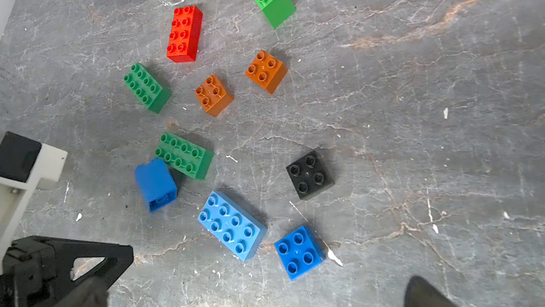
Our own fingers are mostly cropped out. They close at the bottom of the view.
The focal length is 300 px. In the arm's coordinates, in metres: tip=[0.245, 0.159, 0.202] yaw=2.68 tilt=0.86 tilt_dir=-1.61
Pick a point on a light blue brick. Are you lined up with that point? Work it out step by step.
Light blue brick: pixel (224, 218)
Spot straight below the gripper: (351, 246)
Offset right in the picture ≈ -0.117 m
Offset up in the picture ≈ 0.021 m
Picture right, in the arm's axes = (cos(yaw), sin(yaw)) = (cos(2.68), sin(2.68)) = (-0.895, 0.445)
Picture up, in the arm's axes = (-sin(yaw), cos(yaw)) = (-0.445, -0.895)
Move = offset right × picture right + offset up × picture up = -0.117 × (-0.895, 0.445) + 0.021 × (-0.445, -0.895) = (0.095, -0.071) m
New position = tip + move = (0.245, 0.159) + (0.095, -0.071) = (0.340, 0.088) m
Length of the move = √(0.095² + (-0.071)²) = 0.119 m
Lined up (within 0.02 m)? 0.119 ≥ 0.02, so no
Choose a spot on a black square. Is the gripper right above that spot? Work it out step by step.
Black square: pixel (308, 173)
Spot straight below the gripper: (351, 246)
Offset right in the picture ≈ -0.031 m
Offset up in the picture ≈ 0.058 m
Picture right, in the arm's axes = (cos(yaw), sin(yaw)) = (cos(2.68), sin(2.68)) = (-0.895, 0.445)
Picture up, in the arm's axes = (-sin(yaw), cos(yaw)) = (-0.445, -0.895)
Move = offset right × picture right + offset up × picture up = -0.031 × (-0.895, 0.445) + 0.058 × (-0.445, -0.895) = (0.002, -0.066) m
New position = tip + move = (0.245, 0.159) + (0.002, -0.066) = (0.247, 0.093) m
Length of the move = √(0.002² + (-0.066)²) = 0.066 m
Lined up (within 0.02 m)? 0.066 ≥ 0.02, so no
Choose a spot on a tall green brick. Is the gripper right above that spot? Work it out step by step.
Tall green brick: pixel (148, 90)
Spot straight below the gripper: (351, 246)
Offset right in the picture ≈ -0.230 m
Offset up in the picture ≈ 0.163 m
Picture right, in the arm's axes = (cos(yaw), sin(yaw)) = (cos(2.68), sin(2.68)) = (-0.895, 0.445)
Picture up, in the arm's axes = (-sin(yaw), cos(yaw)) = (-0.445, -0.895)
Move = offset right × picture right + offset up × picture up = -0.230 × (-0.895, 0.445) + 0.163 × (-0.445, -0.895) = (0.133, -0.248) m
New position = tip + move = (0.245, 0.159) + (0.133, -0.248) = (0.378, -0.089) m
Length of the move = √(0.133² + (-0.248)²) = 0.281 m
Lined up (within 0.02 m)? 0.281 ≥ 0.02, so no
